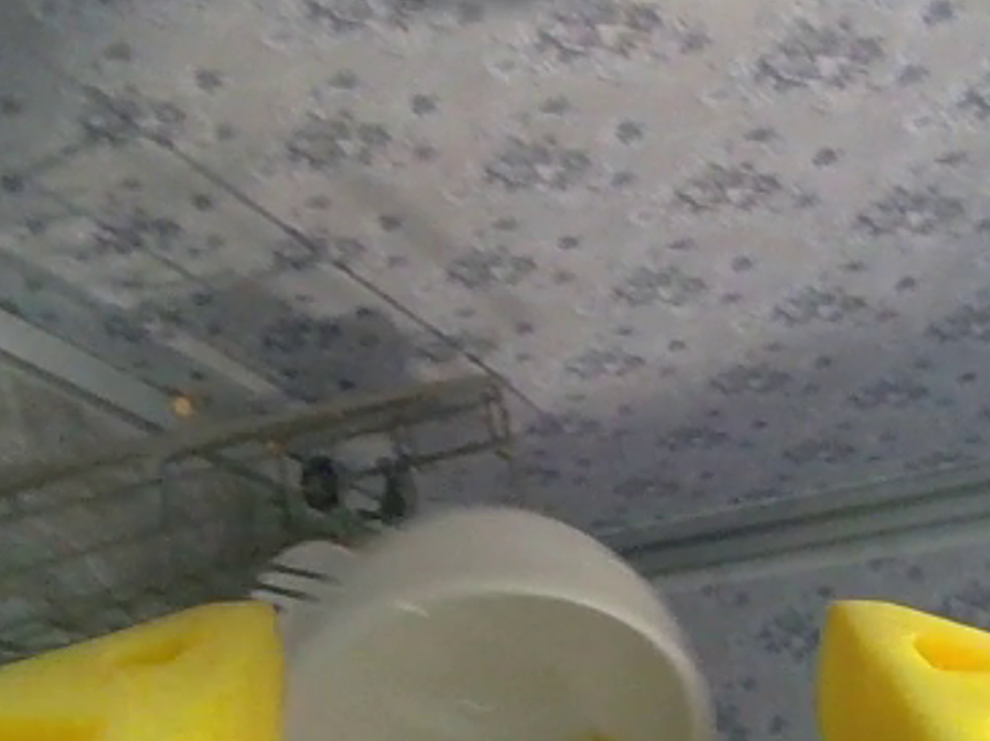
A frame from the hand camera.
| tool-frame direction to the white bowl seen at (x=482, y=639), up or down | down |
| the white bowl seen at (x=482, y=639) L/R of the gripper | left |
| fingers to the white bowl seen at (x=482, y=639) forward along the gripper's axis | 12.7 cm |
